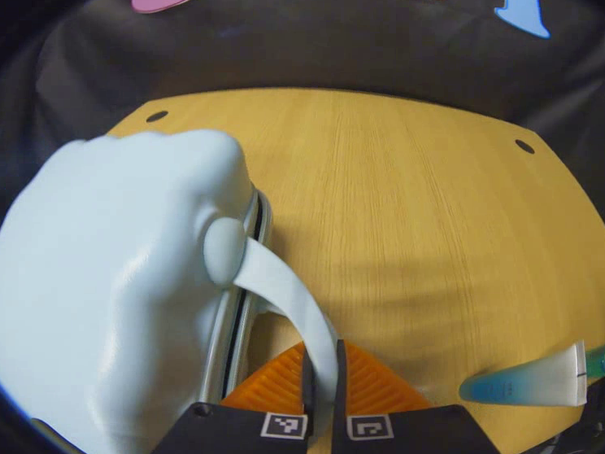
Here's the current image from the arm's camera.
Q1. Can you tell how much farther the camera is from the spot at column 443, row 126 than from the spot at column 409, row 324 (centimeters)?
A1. 22.0 centimetres

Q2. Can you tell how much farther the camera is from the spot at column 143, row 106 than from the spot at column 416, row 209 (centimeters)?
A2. 26.9 centimetres

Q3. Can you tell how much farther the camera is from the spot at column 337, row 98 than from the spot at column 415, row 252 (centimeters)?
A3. 24.4 centimetres

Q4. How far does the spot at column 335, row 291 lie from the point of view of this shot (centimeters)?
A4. 21.0 centimetres

